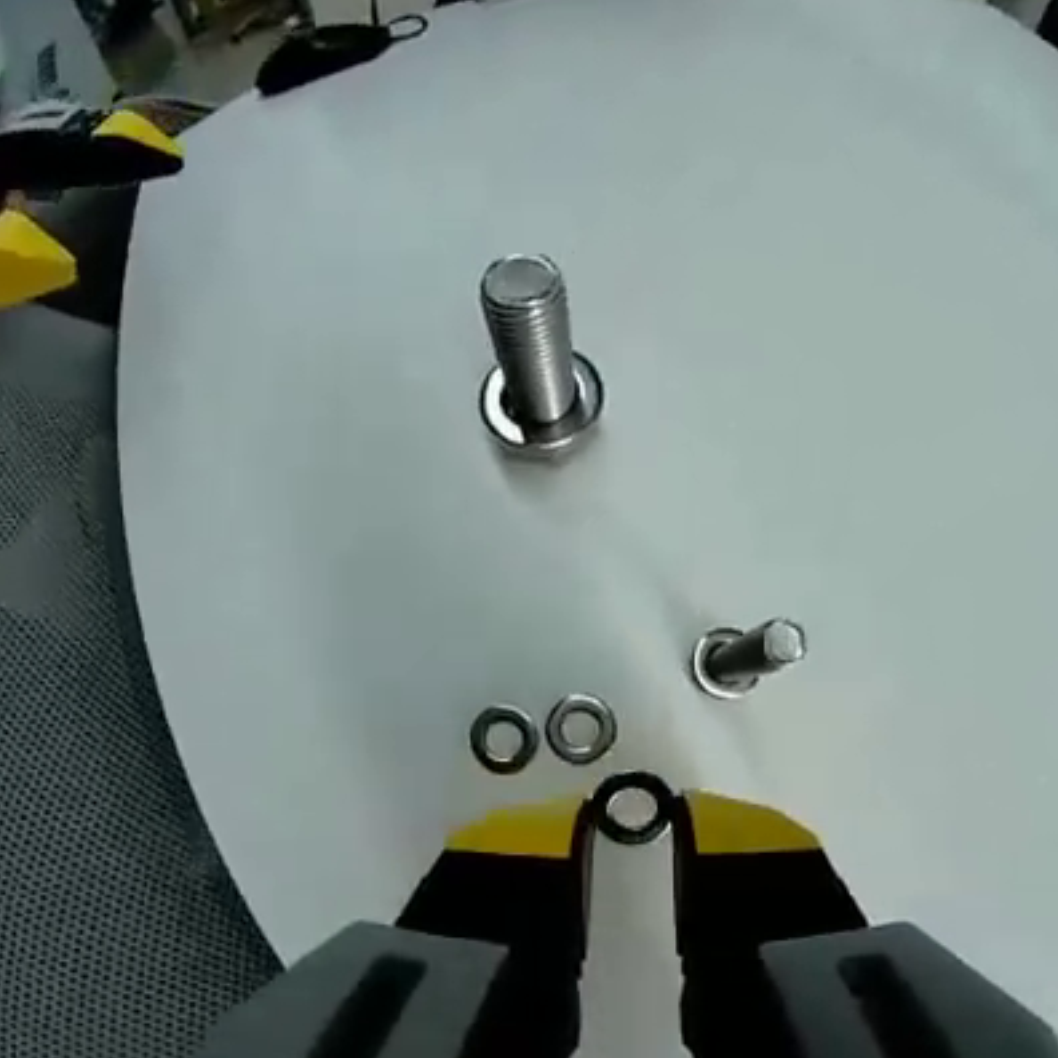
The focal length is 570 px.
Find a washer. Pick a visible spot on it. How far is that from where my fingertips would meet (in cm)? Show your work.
Where the fingertips would meet: pixel (654, 779), depth ≈ 12.8 cm
Washer: pixel (581, 754), depth ≈ 15.2 cm
Ahead = object depth − fingertip depth = 15.2 − 12.8 = 2.4 cm
Right of the fingertips ≈ -1.9 cm
Down from the fingertips ≈ 0.3 cm
Total distance = √(ahead² + right² + down²) = √(2.4² + (-1.9)² + 0.3²) = 3.1 cm
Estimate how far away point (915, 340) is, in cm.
19.2
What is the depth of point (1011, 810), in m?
0.14
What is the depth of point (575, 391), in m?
0.16
